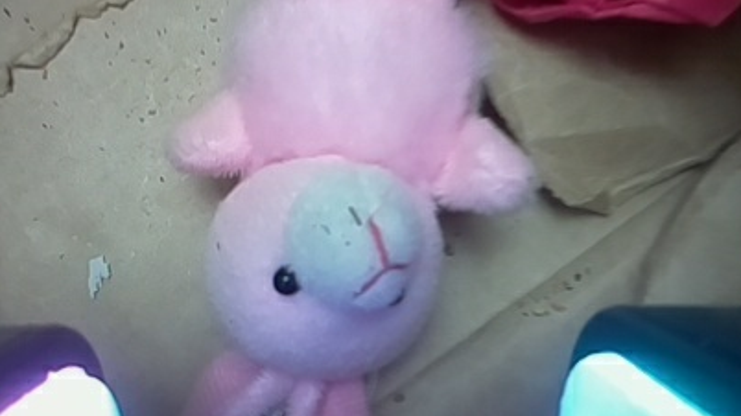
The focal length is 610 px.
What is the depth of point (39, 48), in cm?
11.2
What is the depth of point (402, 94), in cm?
8.8
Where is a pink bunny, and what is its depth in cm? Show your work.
Location: (345, 124)
Edge pixels: (173, 142), (441, 251)
Apparent size = sqrt((441 - 173)^2 + (251 - 142)^2) = 289 px
Physical size ≈ 4.4 cm
Depth = focal length * physical size / apparent size = 610 * 4.4 / 289 = 9.3 cm
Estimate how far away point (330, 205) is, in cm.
7.8
